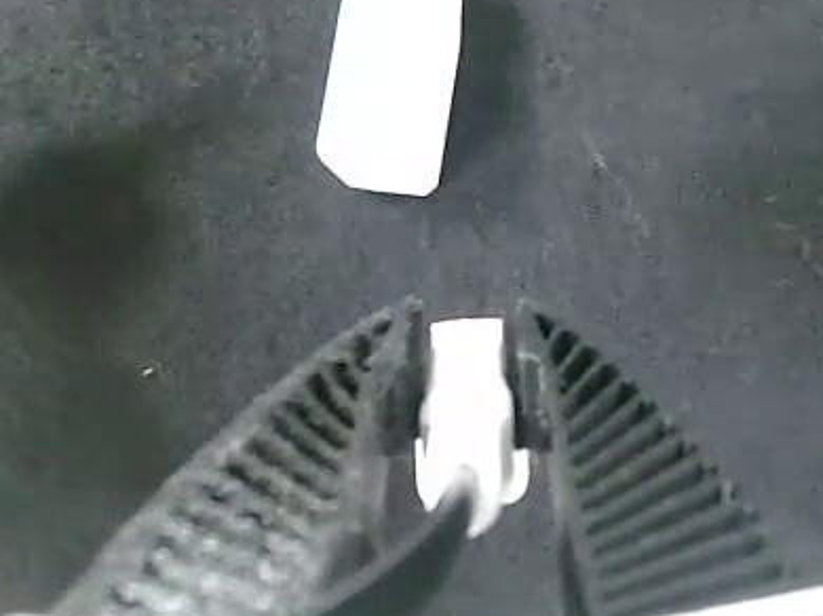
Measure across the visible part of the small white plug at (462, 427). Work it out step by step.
Real span ≈ 1.1 cm
Edges: (420, 427), (513, 427)
Apparent span = 513 - 420 = 93 px
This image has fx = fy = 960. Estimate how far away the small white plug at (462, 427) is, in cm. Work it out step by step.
Distance = focal length × real span / apparent span = 960 × 1.1 / 93 = 11.4 cm
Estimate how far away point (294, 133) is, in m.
0.213
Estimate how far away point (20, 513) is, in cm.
21.2
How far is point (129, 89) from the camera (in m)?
0.219
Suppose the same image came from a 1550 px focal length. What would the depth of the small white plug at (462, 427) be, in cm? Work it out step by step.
Distance = focal length × real span / apparent span = 1550 × 1.1 / 93 = 18.3 cm
